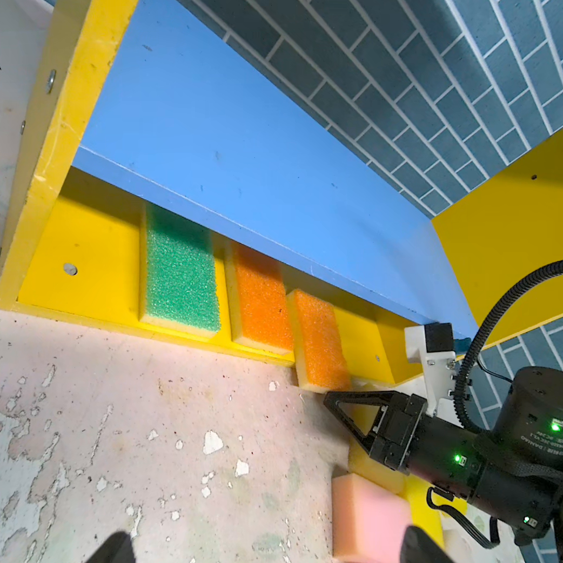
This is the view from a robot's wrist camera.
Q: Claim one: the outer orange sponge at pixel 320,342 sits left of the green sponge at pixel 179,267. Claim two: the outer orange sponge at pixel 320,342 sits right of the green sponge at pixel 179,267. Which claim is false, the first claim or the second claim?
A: the first claim
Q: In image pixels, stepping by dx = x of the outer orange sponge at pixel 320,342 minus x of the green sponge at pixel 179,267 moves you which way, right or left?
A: right
